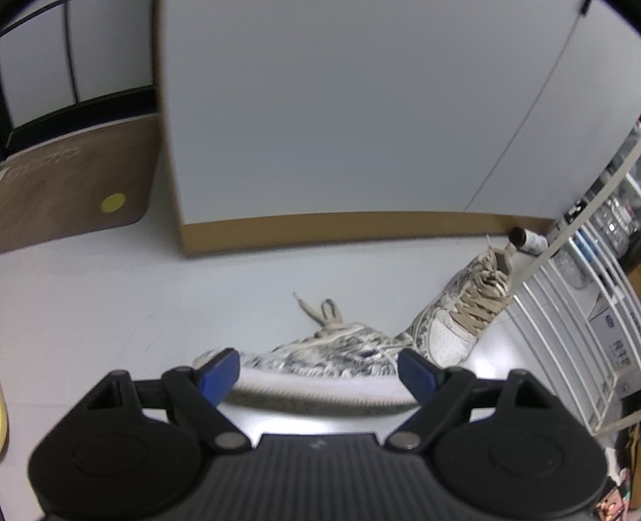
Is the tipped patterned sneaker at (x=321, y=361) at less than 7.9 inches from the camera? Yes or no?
No
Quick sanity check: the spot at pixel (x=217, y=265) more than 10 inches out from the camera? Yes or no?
Yes
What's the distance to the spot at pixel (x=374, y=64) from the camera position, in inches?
9.3 inches
